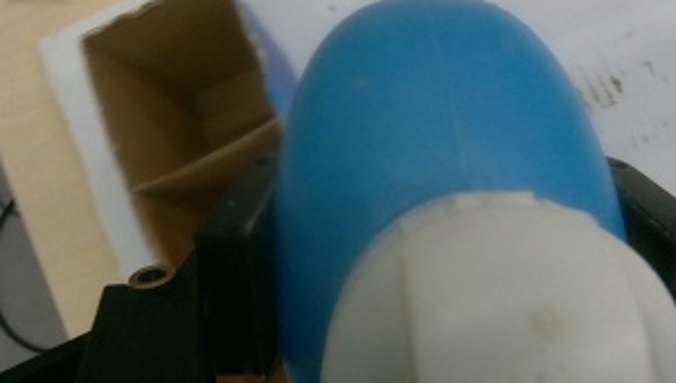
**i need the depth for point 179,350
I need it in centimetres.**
6.3 cm.

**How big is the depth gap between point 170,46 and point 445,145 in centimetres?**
28.2 cm.

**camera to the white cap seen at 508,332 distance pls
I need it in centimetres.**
5.1 cm.

